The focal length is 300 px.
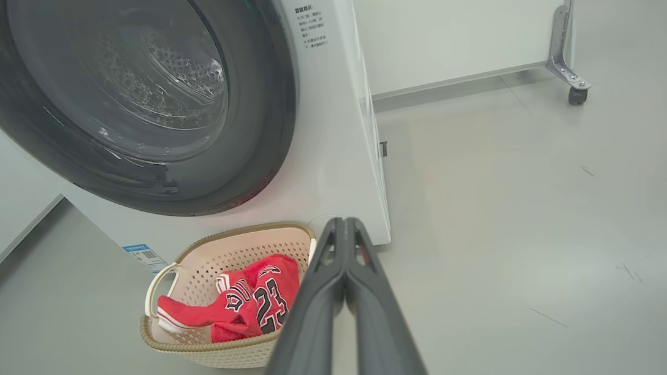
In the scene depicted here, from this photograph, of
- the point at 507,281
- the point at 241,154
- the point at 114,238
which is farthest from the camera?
the point at 114,238

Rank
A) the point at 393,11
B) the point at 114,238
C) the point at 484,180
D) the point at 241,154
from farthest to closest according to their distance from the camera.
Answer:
the point at 393,11 > the point at 484,180 > the point at 114,238 > the point at 241,154

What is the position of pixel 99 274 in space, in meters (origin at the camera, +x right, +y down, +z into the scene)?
(-0.631, 0.235, 0.782)

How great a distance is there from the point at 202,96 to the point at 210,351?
35.2 centimetres

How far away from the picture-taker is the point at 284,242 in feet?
1.831

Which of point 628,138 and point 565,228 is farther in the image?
point 628,138

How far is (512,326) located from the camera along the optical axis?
436 millimetres

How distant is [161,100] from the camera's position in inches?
17.86

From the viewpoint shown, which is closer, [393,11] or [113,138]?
[113,138]

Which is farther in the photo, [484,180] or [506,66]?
[506,66]

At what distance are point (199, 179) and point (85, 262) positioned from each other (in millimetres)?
687

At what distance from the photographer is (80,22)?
0.382 m

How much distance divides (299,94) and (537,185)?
0.548m

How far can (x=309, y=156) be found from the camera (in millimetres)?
452

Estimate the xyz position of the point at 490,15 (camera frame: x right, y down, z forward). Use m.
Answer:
(0.424, -0.467, 0.824)

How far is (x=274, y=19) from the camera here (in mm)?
304

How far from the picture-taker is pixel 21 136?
15.95 inches

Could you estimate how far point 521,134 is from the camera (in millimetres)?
779

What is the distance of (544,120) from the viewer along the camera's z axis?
80.1cm

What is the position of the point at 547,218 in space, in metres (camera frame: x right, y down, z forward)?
(0.405, 0.059, 0.568)

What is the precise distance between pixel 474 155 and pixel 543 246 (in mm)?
303

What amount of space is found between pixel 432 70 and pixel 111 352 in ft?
3.553

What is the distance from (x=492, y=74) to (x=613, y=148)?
0.404 m
